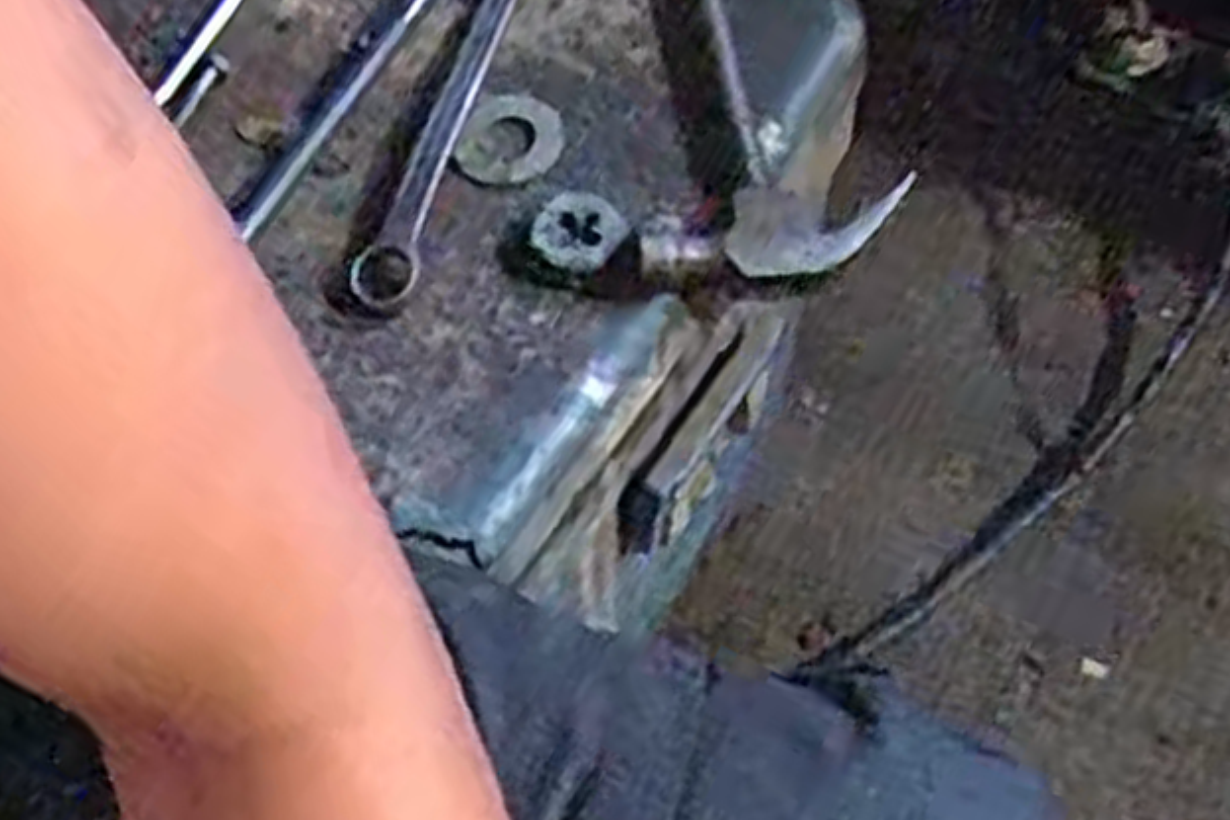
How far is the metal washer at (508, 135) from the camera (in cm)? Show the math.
Edge pixels: (457, 140), (566, 140)
Actual size ~ 4.4 cm
Apparent size = 566 - 457 = 109 px
Focal length ~ 1500 px
Distance = focal length * actual size / apparent size = 1500 * 4.4 / 109 = 60.6 cm
